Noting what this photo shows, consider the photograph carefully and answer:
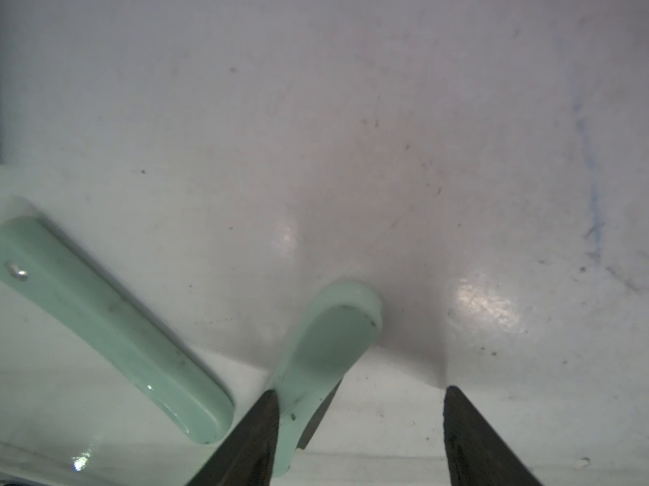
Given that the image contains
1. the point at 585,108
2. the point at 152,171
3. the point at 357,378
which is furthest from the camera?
the point at 357,378

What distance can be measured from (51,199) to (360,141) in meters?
0.090

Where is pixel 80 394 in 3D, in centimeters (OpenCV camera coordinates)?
(-10.3, 6.0, 12.7)

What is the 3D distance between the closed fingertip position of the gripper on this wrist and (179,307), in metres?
0.065

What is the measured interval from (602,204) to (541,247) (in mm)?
16

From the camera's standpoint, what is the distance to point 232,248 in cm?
8.4

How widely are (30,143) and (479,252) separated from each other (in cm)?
12.3

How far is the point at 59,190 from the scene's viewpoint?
8.5 centimetres

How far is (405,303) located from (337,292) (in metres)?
0.022

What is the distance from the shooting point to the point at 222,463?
6.5 cm

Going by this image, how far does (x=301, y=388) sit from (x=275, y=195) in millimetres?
60

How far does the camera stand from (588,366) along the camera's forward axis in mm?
81

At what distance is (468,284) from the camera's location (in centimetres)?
7.7

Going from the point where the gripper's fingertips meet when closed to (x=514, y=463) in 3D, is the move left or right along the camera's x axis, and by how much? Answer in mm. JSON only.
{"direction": "right", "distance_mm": 34}

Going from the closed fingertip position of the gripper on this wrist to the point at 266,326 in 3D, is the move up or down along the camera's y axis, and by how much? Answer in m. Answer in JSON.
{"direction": "up", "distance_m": 0.024}

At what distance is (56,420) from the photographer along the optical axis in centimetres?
13.8

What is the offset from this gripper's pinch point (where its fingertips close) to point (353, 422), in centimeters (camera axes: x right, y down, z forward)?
(0.2, 1.7, 1.5)

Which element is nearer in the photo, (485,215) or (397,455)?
(485,215)

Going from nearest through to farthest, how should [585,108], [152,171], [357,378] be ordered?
[585,108]
[152,171]
[357,378]

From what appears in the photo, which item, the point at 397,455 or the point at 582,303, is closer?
the point at 582,303

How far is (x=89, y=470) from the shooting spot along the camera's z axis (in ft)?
0.595

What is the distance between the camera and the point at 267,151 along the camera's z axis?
0.070 metres

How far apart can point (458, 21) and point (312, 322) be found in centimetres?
7.7

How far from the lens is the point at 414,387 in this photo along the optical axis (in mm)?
97

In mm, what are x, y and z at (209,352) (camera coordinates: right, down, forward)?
(-42, 38, 105)

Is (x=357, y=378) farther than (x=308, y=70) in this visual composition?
Yes

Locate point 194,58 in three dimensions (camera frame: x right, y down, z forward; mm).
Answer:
(-29, -39, 65)
